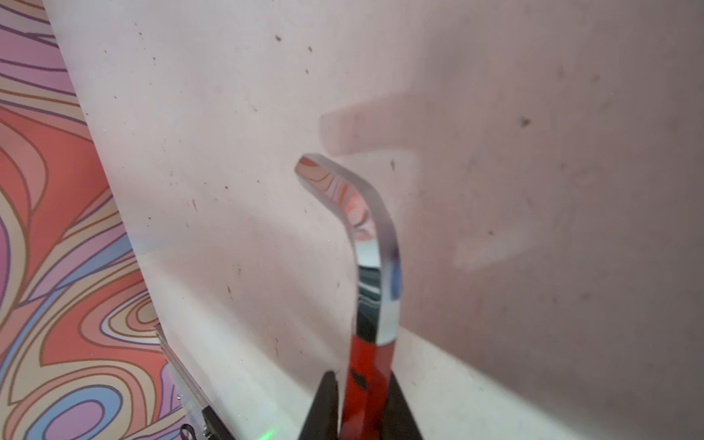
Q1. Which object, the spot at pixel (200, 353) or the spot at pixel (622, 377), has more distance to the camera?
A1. the spot at pixel (200, 353)

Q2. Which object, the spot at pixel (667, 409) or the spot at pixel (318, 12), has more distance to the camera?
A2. the spot at pixel (318, 12)

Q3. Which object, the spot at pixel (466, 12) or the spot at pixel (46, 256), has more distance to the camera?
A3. the spot at pixel (46, 256)

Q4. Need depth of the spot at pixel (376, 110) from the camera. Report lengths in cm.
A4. 8.8cm

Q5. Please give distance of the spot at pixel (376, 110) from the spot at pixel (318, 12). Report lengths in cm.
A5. 3.3cm

